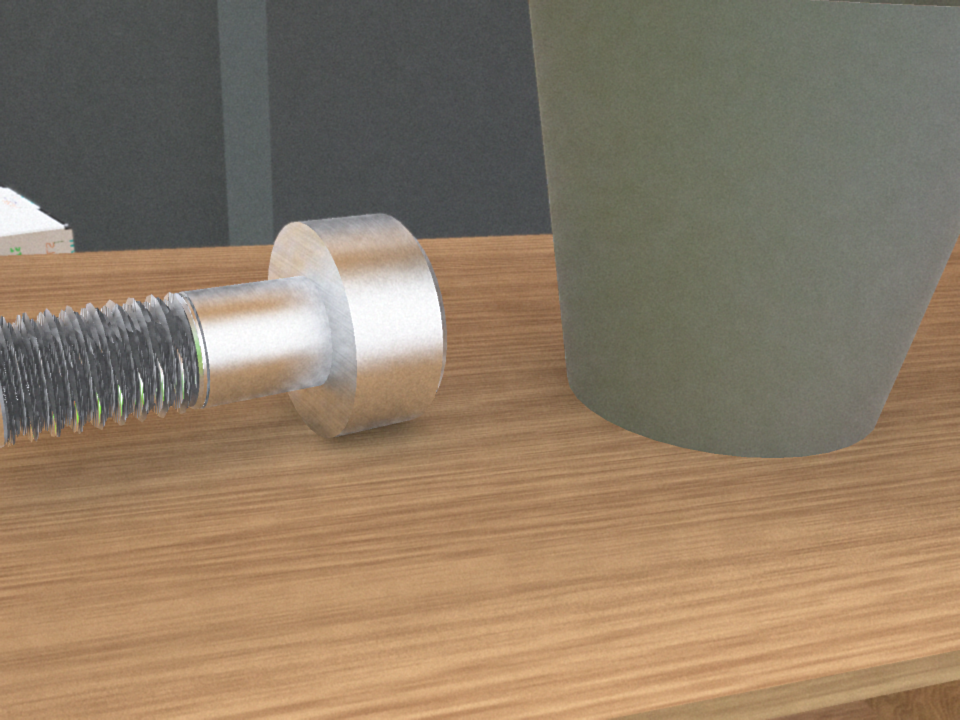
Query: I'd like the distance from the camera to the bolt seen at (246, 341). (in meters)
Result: 0.158 meters
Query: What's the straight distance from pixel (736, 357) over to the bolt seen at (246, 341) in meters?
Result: 0.081 meters
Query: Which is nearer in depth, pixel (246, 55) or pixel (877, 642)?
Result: pixel (877, 642)
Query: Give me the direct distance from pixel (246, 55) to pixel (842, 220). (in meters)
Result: 1.090 meters
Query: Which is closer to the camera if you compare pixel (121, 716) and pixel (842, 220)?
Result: pixel (121, 716)
